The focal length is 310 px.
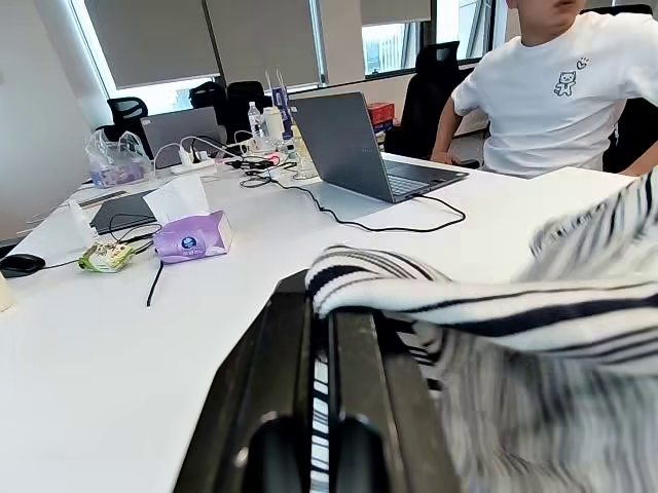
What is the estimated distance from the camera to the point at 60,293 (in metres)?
0.56

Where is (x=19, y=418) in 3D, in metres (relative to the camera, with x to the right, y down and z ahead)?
(-0.336, 0.167, 0.327)

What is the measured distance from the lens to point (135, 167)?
1.37 m

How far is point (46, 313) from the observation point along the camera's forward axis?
1.659 ft

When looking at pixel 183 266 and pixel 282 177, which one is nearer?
pixel 183 266

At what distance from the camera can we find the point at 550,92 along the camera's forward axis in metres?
0.92

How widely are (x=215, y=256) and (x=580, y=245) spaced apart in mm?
556

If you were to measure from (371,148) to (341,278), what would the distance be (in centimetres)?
60.6

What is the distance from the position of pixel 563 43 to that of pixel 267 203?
94.4 cm

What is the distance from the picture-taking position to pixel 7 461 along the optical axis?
11.12 inches

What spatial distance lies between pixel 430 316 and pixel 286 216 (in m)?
0.68

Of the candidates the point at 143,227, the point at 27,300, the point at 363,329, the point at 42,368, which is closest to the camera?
the point at 363,329

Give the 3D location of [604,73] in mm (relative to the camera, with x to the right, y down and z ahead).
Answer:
(749, -522, 840)

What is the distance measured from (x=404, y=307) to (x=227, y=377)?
0.04 meters

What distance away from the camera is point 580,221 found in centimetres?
17.3

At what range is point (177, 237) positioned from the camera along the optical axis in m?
0.57

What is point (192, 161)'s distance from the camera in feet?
4.59

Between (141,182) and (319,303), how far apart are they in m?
1.52

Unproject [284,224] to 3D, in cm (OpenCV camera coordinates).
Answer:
(-10.2, -8.5, 67.8)

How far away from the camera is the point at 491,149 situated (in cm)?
112.0

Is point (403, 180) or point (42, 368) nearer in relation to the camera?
point (42, 368)

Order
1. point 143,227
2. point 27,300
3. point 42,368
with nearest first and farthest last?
point 42,368
point 27,300
point 143,227

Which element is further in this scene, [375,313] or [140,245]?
[140,245]
